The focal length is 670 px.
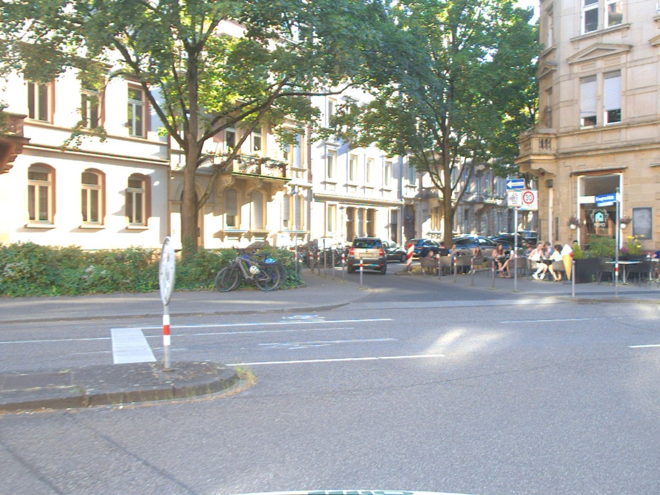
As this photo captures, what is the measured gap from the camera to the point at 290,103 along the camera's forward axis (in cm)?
2767

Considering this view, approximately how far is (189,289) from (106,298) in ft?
7.80

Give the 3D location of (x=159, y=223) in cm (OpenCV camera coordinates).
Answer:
(-801, -107, 3117)

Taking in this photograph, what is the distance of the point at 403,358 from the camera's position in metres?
8.49

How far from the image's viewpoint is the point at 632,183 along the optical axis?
1008 inches

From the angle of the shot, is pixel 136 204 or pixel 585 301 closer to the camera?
pixel 585 301

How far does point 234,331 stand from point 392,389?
5.23 metres

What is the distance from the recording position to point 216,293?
18.1 m

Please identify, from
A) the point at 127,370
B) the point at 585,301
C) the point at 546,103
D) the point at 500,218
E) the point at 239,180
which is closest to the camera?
the point at 127,370

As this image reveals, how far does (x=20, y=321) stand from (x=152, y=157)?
60.2ft

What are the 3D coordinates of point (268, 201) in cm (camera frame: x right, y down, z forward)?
(-350, -248, 3803)

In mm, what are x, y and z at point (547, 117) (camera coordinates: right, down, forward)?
(9642, -5498, 29565)

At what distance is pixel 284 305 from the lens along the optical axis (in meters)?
16.2

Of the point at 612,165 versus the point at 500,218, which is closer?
the point at 612,165

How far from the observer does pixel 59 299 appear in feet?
54.8

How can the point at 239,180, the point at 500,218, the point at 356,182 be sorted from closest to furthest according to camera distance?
the point at 239,180, the point at 356,182, the point at 500,218

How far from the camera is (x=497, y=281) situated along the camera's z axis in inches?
929

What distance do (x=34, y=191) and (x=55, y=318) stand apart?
14.9 meters

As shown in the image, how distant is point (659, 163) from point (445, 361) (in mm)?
20187

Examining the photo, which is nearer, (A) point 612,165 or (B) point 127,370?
(B) point 127,370

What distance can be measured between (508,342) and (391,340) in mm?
1744

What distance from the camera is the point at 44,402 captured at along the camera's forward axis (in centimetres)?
585

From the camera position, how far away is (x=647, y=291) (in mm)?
19400
